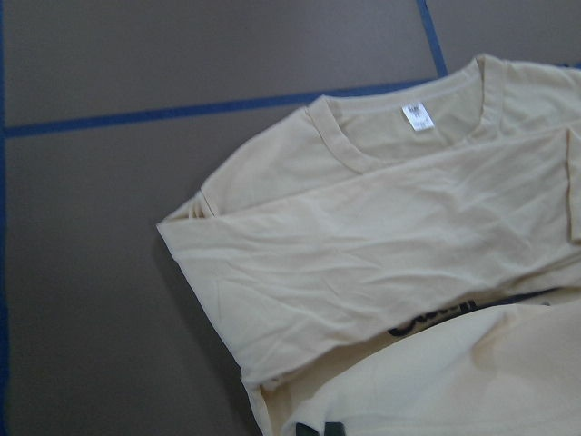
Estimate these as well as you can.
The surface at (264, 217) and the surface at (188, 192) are 7.1 cm apart.
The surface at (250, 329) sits 31.1 cm from the camera.
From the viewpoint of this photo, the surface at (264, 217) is 34.2 cm away.
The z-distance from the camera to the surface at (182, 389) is 32.1 cm.
